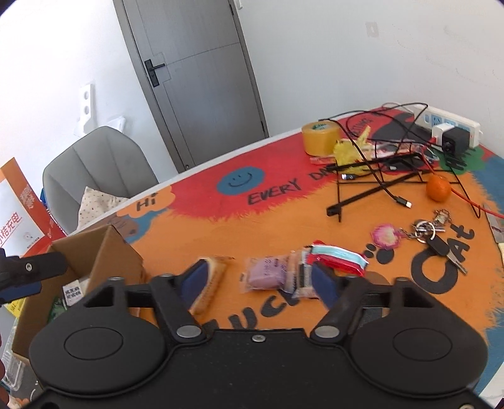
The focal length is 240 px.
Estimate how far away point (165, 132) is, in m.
1.73
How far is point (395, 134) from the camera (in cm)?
46.4
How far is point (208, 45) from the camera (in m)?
1.47
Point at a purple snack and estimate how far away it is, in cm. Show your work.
Location: (266, 274)
Edges: (248, 273), (286, 273)
Size in the image = 286 − 248 = 38 px
Real size ≈ 4.2 cm
Distance from the camera = focal length × real size ÷ size in the image = 240 × 4.2 ÷ 38 = 26.5 cm
